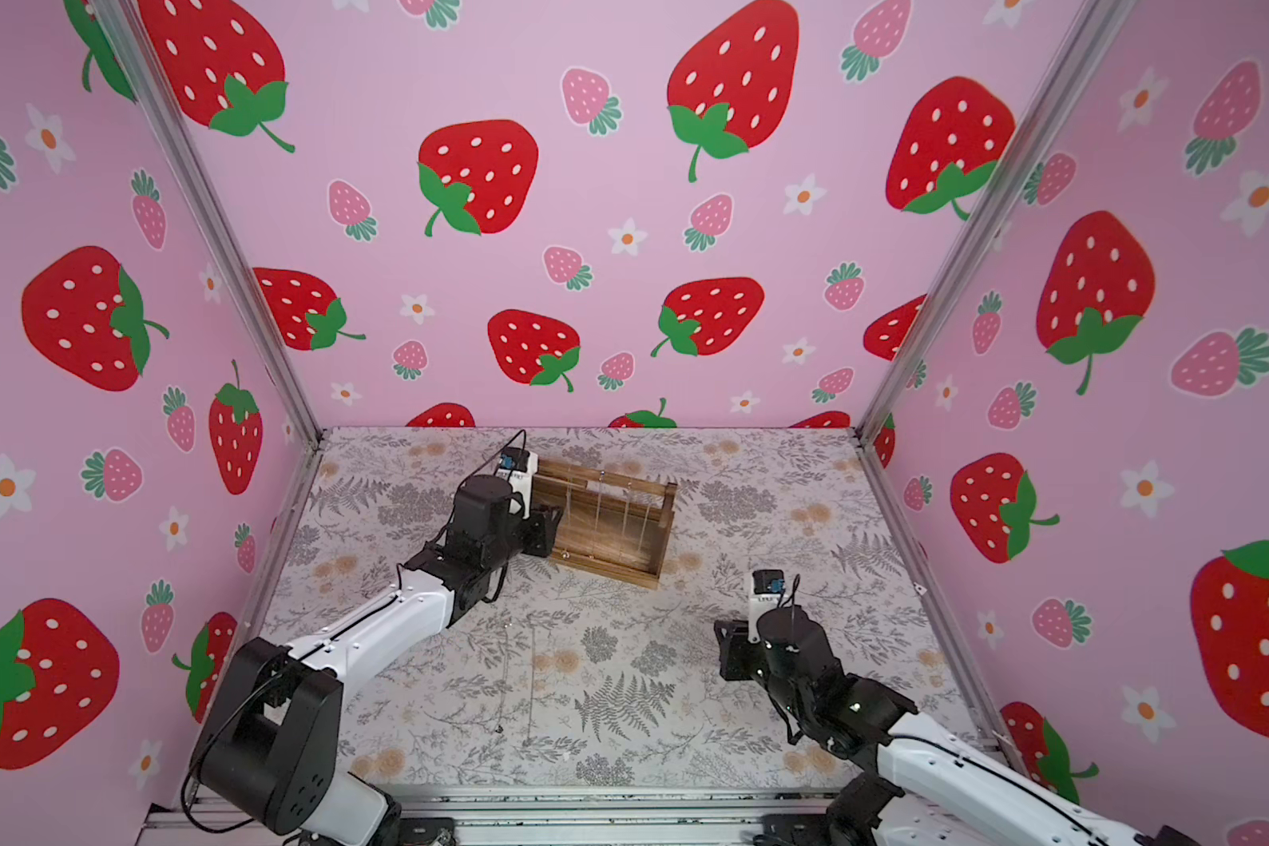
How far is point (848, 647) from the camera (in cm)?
93.6
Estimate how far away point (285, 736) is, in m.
0.44
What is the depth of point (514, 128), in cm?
83.2
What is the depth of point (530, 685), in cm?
89.8
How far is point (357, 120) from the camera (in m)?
0.83
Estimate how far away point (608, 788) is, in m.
0.81
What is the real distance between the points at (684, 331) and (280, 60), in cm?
73.3
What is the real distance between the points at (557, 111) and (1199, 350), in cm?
80.2
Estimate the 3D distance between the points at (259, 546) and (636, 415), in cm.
78.3
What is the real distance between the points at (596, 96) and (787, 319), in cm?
51.0
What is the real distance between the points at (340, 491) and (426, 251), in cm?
48.4
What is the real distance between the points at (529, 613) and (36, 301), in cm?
73.8
